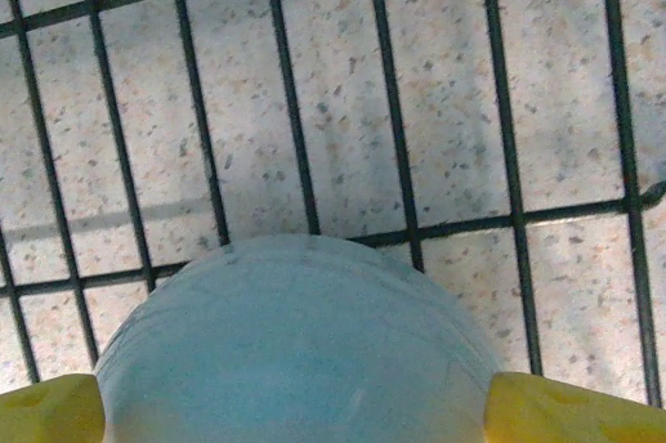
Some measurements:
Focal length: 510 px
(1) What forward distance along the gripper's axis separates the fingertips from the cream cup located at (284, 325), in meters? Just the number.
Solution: 0.009
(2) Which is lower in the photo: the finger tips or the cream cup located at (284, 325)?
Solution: the finger tips
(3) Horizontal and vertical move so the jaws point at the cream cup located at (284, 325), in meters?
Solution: 0.002 to the left, then 0.010 up
